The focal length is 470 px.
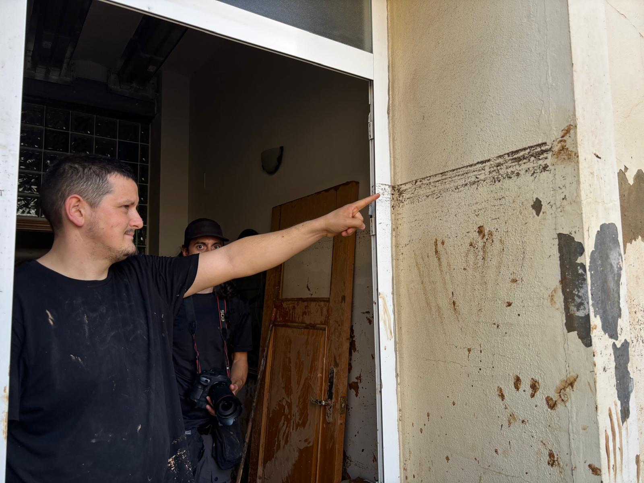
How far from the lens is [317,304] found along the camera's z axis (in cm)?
285

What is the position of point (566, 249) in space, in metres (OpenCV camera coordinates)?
(0.71, 0.02, 1.36)

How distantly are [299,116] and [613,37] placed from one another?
1.97 m

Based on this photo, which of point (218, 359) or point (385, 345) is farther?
point (218, 359)

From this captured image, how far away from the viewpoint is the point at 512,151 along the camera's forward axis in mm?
1531

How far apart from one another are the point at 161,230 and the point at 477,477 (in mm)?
4056

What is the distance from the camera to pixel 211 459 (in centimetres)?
216

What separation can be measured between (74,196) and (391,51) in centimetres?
139

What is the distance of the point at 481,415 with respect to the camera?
5.19 feet

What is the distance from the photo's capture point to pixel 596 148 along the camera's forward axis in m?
1.39

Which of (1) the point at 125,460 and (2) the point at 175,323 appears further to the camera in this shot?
(2) the point at 175,323

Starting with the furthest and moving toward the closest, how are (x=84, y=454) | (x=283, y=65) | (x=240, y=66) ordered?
(x=240, y=66) > (x=283, y=65) > (x=84, y=454)

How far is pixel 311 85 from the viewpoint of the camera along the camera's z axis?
318 centimetres

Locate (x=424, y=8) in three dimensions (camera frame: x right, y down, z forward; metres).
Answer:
(0.41, -0.94, 1.89)

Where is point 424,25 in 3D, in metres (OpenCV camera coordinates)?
(0.41, -0.87, 1.89)

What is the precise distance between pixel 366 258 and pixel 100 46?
363 cm

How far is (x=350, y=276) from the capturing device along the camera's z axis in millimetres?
2643

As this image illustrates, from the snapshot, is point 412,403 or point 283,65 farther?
point 283,65

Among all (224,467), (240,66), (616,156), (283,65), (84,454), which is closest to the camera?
(84,454)

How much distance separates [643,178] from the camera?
1836 mm

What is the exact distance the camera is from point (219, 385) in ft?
6.86

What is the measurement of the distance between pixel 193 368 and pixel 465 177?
149cm

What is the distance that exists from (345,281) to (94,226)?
153cm
